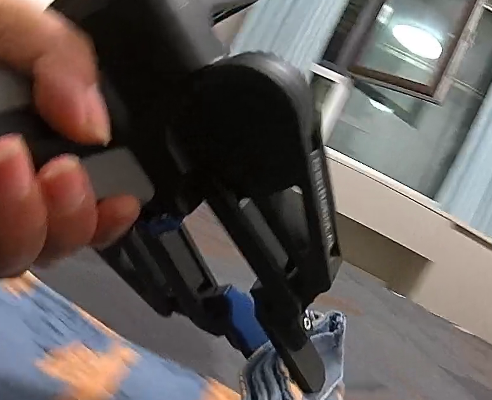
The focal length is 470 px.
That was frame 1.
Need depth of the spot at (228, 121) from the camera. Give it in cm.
15.8
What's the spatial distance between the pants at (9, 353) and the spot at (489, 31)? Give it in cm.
311.8
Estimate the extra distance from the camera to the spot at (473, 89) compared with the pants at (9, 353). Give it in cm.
240.6
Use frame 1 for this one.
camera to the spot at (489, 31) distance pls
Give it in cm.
258.1
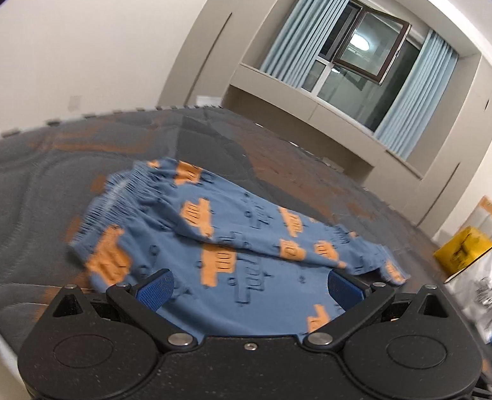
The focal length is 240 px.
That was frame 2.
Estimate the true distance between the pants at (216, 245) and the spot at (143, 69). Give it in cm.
169.0
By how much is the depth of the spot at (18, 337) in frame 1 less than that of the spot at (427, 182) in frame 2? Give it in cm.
141.4
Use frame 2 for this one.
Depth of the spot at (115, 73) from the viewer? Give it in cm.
120.0
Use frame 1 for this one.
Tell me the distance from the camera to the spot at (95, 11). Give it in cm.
14.4
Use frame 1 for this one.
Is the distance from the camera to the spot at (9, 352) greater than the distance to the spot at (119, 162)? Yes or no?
yes
